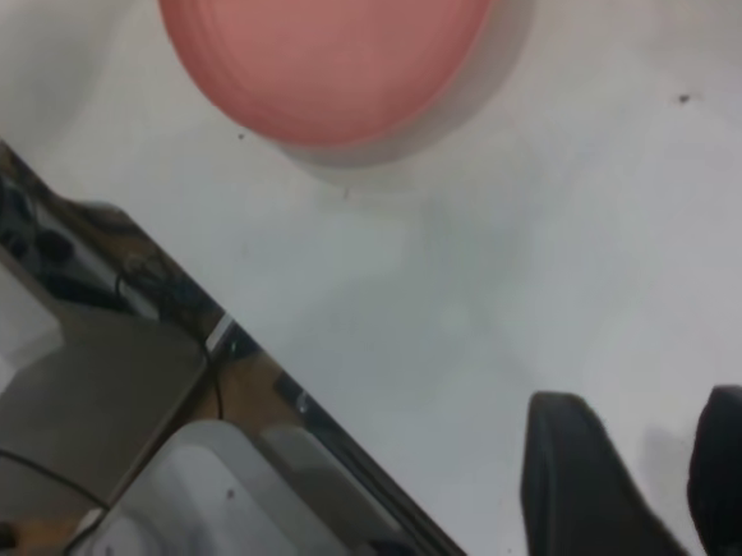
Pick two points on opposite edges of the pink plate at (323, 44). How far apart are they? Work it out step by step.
True span: about 17.5 cm
Edge pixels: (174, 44), (471, 44)
Span in pixels = 471 - 174 = 297 px
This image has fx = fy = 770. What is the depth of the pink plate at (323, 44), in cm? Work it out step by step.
Depth = focal length * true span / span in pixels = 770 * 17.5 / 297 = 45.4 cm
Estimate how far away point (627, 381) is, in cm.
36.9
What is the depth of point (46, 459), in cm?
111.2
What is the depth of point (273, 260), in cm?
46.2
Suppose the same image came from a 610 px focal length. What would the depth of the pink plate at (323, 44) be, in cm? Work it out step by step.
Depth = focal length * true span / span in pixels = 610 * 17.5 / 297 = 35.9 cm
